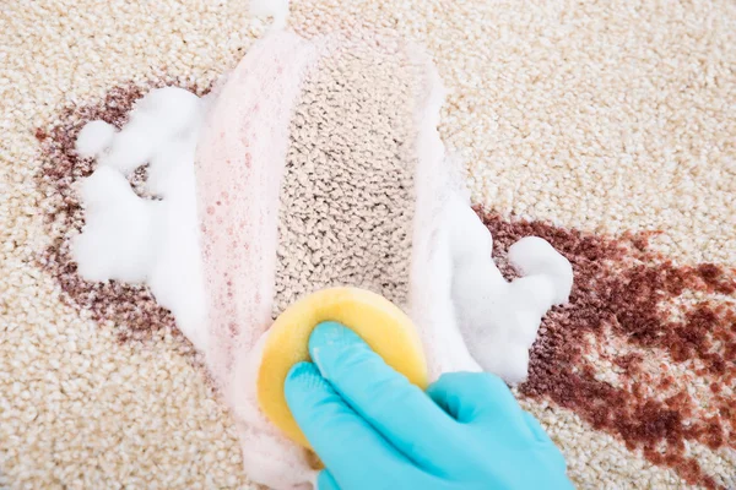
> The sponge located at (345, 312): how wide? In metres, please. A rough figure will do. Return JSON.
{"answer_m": 0.09}
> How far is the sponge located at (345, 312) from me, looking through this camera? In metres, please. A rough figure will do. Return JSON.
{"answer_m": 0.52}
